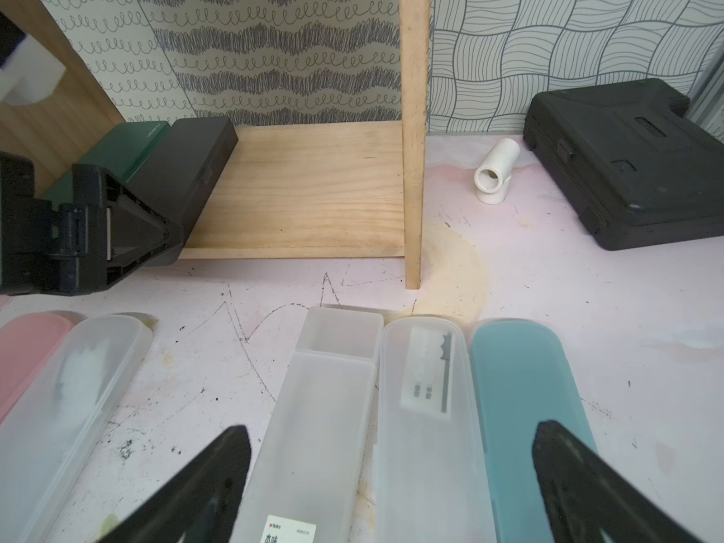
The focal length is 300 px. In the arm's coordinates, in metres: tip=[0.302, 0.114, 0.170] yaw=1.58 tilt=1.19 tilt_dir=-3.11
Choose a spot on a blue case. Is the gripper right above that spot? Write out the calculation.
Blue case: at (527, 423)
Spot straight below the gripper: (401, 500)
Gap right in the image ≈ 0.094 m
Gap up in the image ≈ 0.045 m
Image right, in the arm's axes = (cos(yaw), sin(yaw)) = (cos(1.58), sin(1.58)) = (-0.009, 1.000)
Image up, in the arm's axes = (-sin(yaw), cos(yaw)) = (-1.000, -0.009)
Move = gap right × image right + gap up × image up = 0.094 × (-0.009, 1.000) + 0.045 × (-1.000, -0.009) = (-0.046, 0.094) m
Goal = tip + move = (0.302, 0.114) + (-0.046, 0.094) = (0.256, 0.208) m
Distance to move = √((-0.046)² + 0.094²) = 0.105 m
Lined up (within 0.02 m)? 0.105 ≥ 0.02, so no
